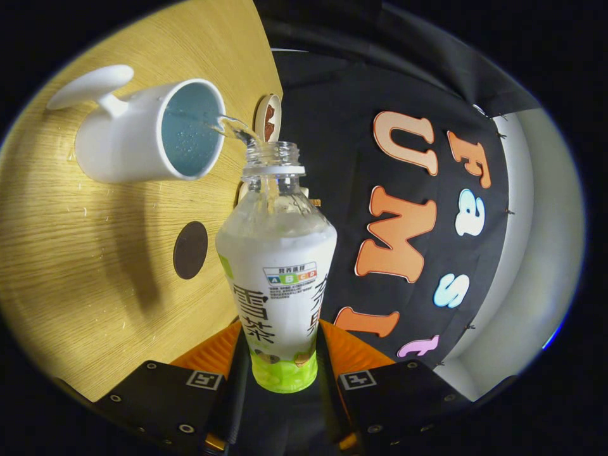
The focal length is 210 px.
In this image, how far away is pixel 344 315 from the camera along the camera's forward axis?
0.737 meters

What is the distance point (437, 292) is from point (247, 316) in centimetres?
95.7

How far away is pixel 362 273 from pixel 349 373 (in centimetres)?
69.3

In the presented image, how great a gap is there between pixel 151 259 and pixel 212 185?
0.690ft

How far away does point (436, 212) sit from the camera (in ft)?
2.398

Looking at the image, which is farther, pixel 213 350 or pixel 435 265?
pixel 435 265

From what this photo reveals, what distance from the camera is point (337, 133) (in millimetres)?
728

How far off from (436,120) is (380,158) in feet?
1.564

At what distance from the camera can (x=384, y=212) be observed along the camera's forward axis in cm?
72.0

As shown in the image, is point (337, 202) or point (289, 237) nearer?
point (289, 237)

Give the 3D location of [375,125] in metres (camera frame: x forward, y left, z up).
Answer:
(0.728, -0.304, 0.488)

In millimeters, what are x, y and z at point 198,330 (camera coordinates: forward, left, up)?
(364, 230, -263)

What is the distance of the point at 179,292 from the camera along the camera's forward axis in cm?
29.4

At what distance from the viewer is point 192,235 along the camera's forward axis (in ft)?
1.053

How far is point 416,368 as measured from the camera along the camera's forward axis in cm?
6.6

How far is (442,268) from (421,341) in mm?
450

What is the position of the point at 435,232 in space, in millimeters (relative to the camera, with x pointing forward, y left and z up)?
(737, -545, -16)

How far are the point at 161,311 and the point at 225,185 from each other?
12.81 inches

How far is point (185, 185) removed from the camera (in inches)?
10.94

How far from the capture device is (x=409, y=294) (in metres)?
0.744
